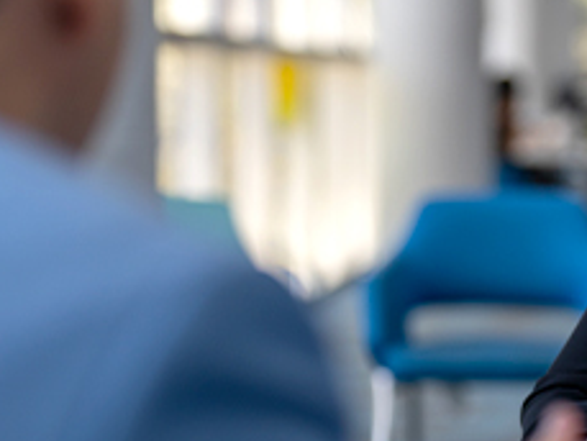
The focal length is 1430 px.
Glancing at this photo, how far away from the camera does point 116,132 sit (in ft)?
10.7

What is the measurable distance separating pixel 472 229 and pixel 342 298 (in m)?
4.21

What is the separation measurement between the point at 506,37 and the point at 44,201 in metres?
18.2

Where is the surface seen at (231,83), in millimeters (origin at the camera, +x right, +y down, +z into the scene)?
(-296, -662, 6957)

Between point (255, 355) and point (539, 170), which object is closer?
point (255, 355)

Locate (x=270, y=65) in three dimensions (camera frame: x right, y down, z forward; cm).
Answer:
(-12, -82, 760)

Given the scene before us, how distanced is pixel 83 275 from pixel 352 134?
942cm

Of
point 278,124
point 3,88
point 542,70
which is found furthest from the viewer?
point 542,70

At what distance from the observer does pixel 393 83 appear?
7.40 meters

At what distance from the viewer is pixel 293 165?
8.21 m

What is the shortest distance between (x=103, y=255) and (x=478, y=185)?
7.09m

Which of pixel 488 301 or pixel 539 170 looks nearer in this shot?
pixel 488 301

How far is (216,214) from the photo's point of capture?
3.27 meters

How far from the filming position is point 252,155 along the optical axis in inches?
289

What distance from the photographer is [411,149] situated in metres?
7.40

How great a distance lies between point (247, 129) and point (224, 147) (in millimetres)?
454

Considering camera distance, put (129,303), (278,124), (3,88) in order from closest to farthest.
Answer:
(129,303), (3,88), (278,124)

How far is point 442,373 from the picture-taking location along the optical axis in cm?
381

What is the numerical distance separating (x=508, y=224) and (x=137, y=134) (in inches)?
50.5

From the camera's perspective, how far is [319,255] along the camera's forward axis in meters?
8.65

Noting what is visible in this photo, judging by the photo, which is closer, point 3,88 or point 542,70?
point 3,88

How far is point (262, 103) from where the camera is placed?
7459mm

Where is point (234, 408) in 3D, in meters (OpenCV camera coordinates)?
(-0.02, 0.06, 0.48)
